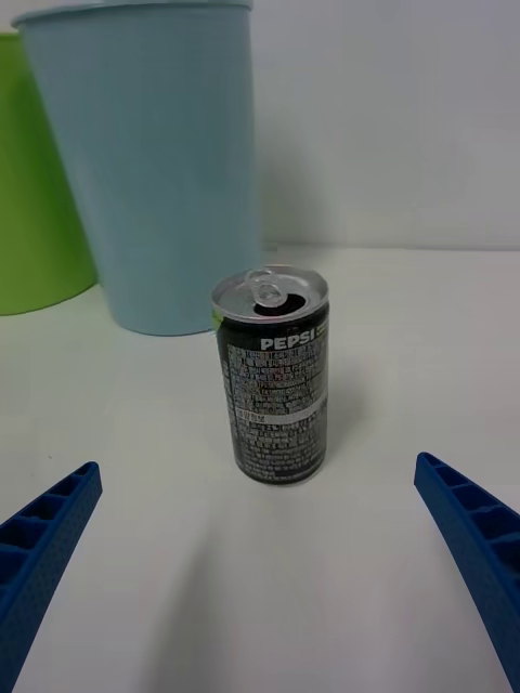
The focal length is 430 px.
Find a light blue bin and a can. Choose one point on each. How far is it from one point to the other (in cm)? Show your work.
Light blue bin: pixel (154, 133), depth: about 27.1 cm
Can: pixel (273, 338), depth: about 17.3 cm
Gap in the image plane: about 15.2 cm
Depth gap = 27.1 - 17.3 = 9.8 cm
Straight-line distance = sqrt(gap in the image plane^2 + depth gap^2) = sqrt(15.2^2 + 9.8^2) = 18.1 cm
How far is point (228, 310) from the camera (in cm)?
18.1
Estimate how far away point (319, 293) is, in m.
0.185
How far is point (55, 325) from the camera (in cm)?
39.2
